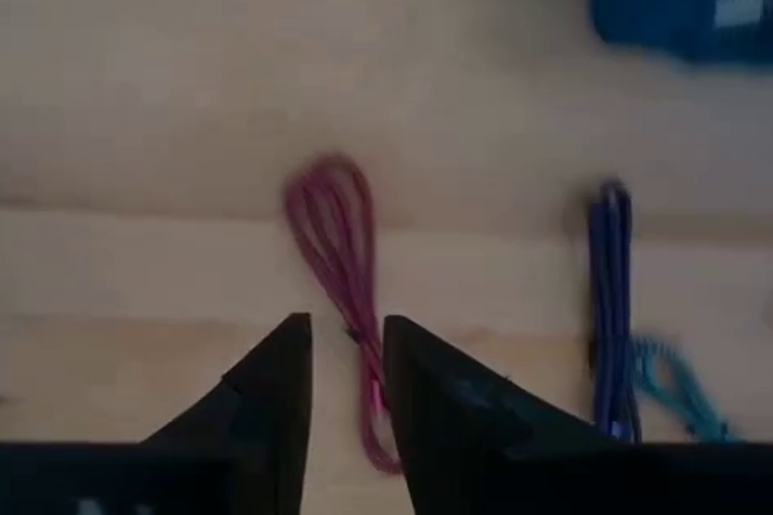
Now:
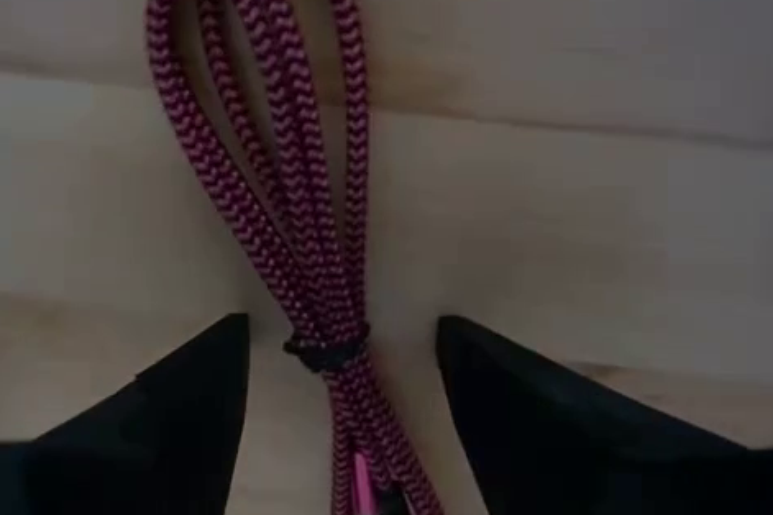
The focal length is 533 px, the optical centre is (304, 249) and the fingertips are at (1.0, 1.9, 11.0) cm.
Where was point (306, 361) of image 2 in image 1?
[354, 338]
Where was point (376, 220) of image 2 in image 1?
[379, 272]
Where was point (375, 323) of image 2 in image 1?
[378, 317]
